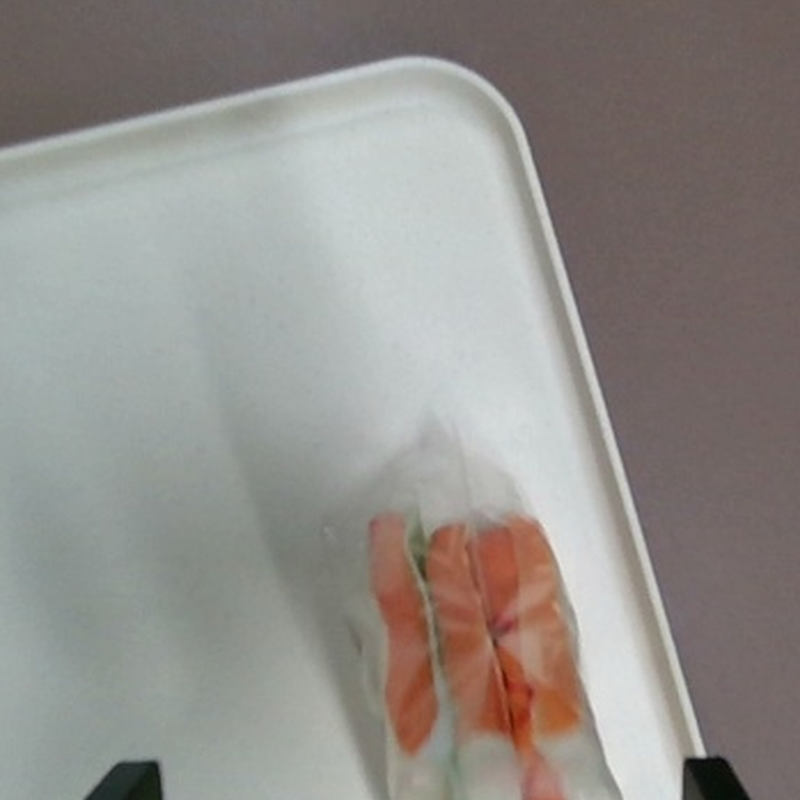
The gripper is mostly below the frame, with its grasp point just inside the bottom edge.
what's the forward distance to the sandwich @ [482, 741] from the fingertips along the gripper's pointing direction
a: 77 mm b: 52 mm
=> b
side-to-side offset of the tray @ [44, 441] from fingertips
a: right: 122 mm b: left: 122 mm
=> b
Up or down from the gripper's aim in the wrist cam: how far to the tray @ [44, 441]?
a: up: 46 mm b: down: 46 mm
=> a
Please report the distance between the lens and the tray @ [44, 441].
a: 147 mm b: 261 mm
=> b
